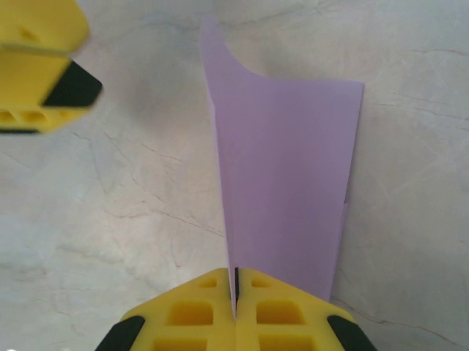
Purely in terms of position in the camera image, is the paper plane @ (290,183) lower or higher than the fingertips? higher
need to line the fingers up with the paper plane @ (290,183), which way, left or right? right
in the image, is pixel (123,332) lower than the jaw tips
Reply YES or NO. YES
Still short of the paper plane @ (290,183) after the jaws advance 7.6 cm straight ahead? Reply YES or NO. NO
